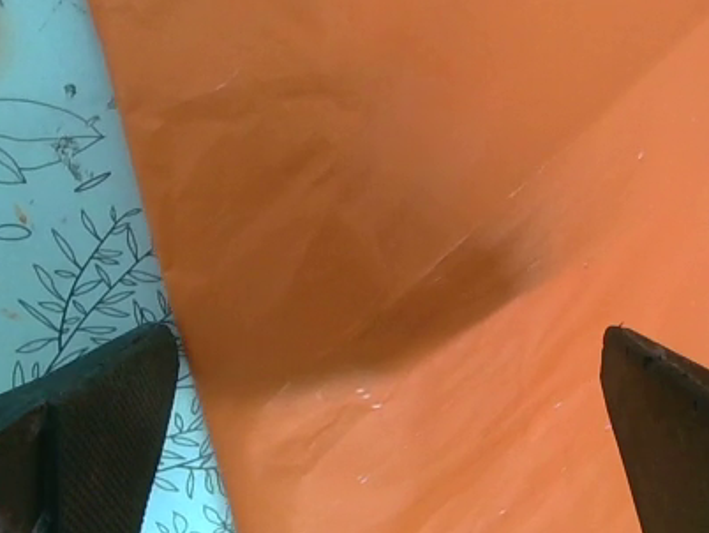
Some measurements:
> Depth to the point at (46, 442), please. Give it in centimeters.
9.7 centimeters.
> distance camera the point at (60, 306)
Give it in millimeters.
147 millimeters.
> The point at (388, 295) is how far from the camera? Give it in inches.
6.6 inches.
